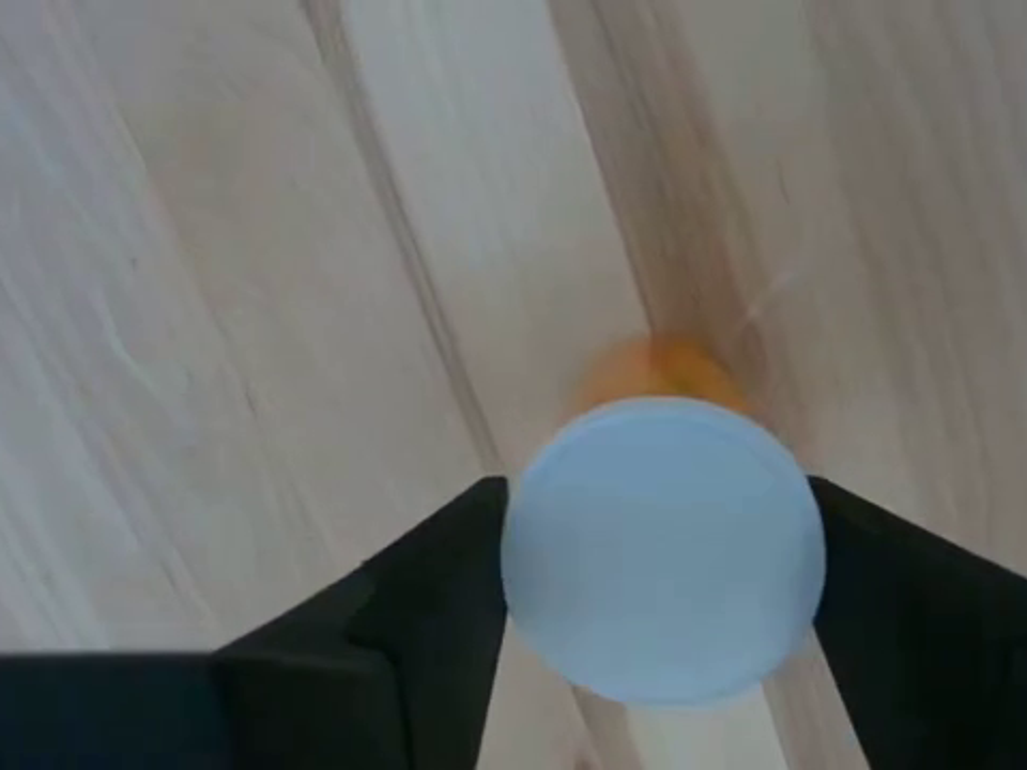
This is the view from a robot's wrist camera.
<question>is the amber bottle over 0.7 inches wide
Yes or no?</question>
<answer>Yes</answer>
